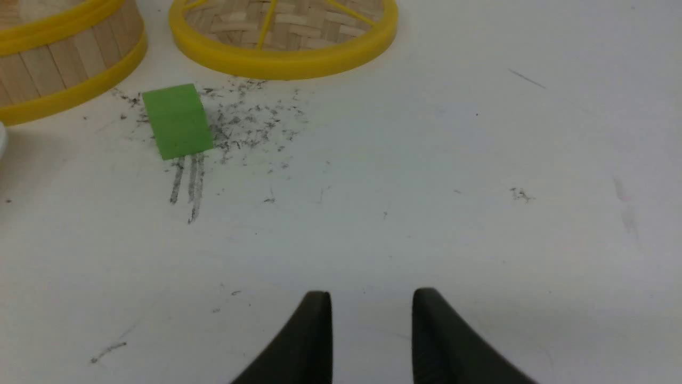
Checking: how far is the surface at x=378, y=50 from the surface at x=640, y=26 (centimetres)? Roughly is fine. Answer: 28 centimetres.
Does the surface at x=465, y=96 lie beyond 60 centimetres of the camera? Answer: No.
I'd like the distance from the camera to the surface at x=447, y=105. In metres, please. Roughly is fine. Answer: 0.39 metres.
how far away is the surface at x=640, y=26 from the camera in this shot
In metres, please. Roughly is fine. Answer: 0.50 metres.
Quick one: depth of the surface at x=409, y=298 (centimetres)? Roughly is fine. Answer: 25 centimetres.
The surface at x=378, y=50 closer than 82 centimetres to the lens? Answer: Yes.
